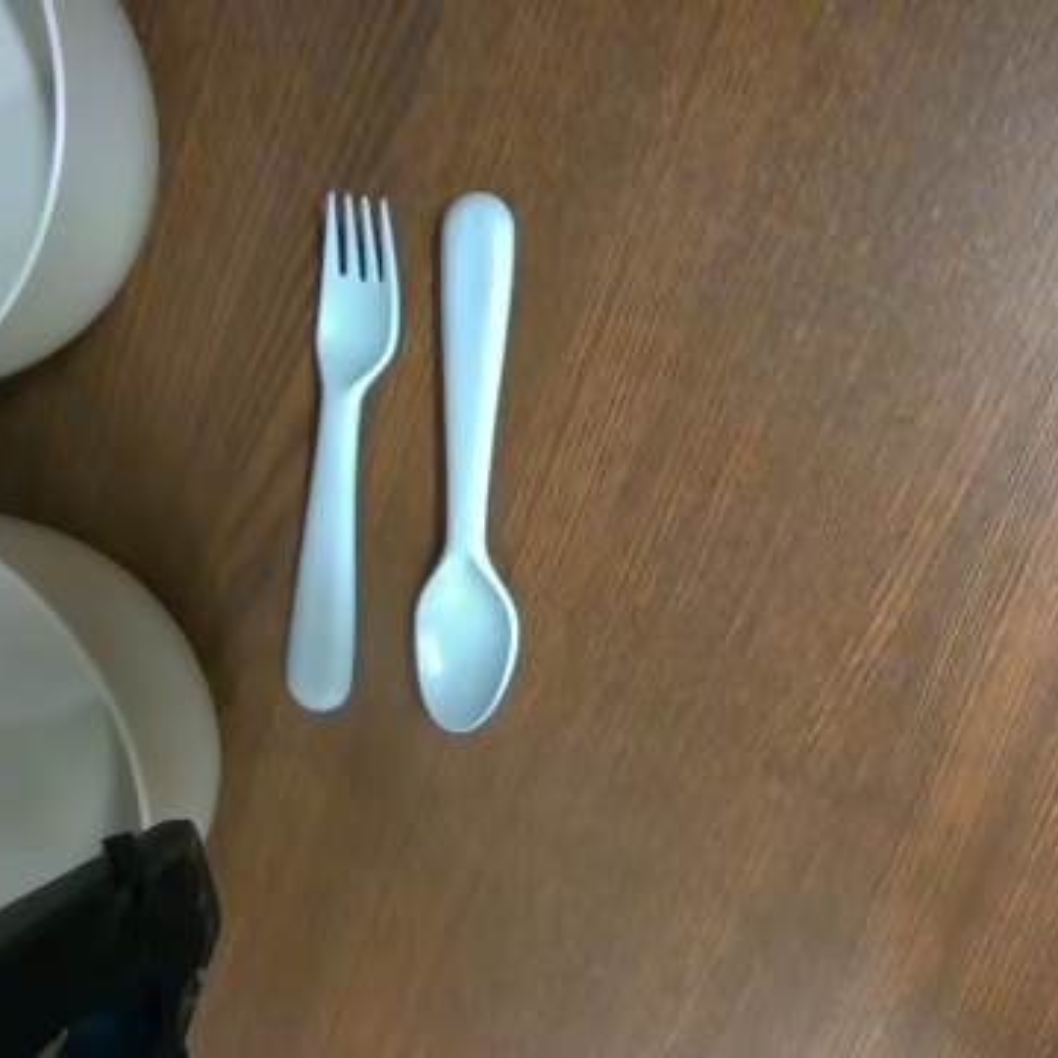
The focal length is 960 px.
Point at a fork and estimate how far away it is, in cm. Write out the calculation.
Position in the image: (357, 333)
Edge pixels: (323, 710), (368, 201)
Size in pixels = √((368 - 323)² + (710 - 201)²) = 511 px
Actual size ≈ 16.1 cm
Depth = focal length × actual size / size in pixels = 960 × 16.1 / 511 = 30.2 cm
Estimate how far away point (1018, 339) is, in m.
0.269
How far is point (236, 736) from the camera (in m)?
0.322
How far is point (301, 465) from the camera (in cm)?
30.3
